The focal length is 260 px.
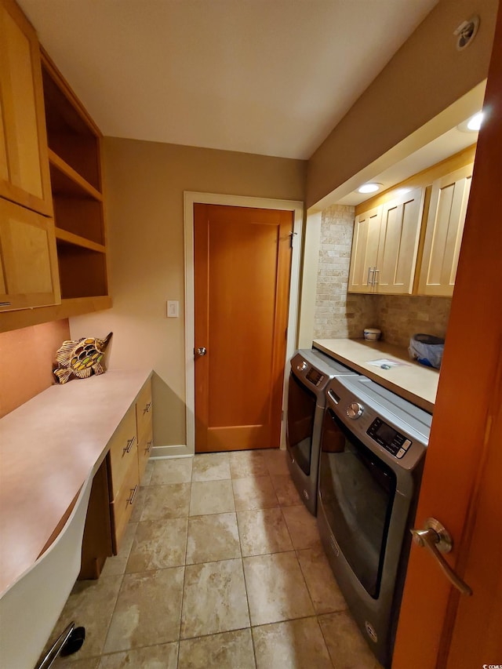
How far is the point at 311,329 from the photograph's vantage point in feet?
7.20

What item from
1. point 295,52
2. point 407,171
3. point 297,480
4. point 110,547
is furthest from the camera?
point 297,480

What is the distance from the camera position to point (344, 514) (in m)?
1.23

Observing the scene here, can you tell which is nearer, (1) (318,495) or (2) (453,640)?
(2) (453,640)

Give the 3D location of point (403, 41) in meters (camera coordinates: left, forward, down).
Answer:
(-0.59, 1.01, -1.14)

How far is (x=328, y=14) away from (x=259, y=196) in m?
1.07

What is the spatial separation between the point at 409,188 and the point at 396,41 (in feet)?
2.55

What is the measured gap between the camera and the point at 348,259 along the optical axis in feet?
7.37

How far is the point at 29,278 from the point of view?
1016mm

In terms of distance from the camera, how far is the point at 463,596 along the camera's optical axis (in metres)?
0.52

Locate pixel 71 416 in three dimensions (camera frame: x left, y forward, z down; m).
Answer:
(0.90, 1.30, 0.41)

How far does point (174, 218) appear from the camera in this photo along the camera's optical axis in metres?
1.90

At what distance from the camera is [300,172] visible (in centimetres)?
201

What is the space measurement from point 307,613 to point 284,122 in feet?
8.39

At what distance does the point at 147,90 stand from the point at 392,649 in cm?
267

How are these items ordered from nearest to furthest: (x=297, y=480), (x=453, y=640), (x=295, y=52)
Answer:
(x=453, y=640), (x=295, y=52), (x=297, y=480)

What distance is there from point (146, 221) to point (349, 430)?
73.6 inches

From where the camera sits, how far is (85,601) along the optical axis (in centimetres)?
119

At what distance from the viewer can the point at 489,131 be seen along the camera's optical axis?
1.54 feet

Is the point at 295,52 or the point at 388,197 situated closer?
the point at 295,52

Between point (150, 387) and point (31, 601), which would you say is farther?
point (150, 387)

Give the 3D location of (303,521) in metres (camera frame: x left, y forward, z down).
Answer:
(-0.34, 1.65, 1.19)

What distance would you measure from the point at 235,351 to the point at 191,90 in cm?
163
